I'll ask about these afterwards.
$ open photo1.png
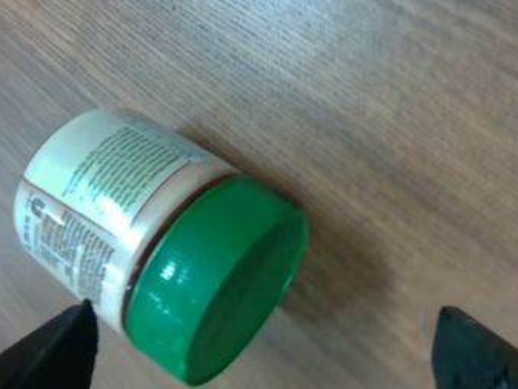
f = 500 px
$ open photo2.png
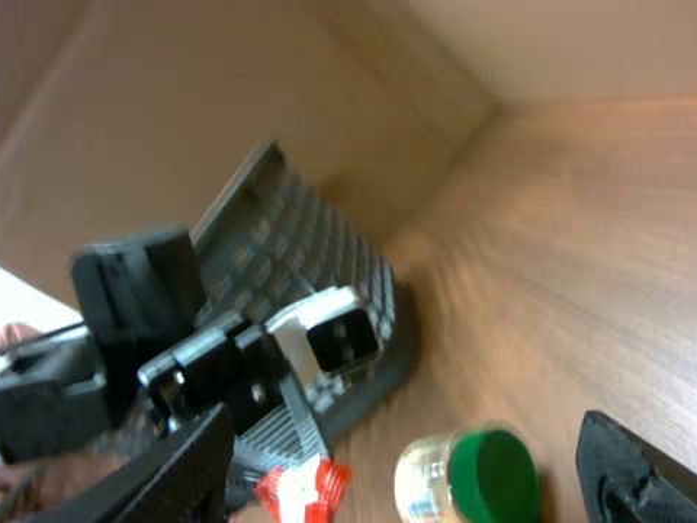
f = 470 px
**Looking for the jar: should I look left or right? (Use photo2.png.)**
right

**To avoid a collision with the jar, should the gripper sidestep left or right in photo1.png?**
right

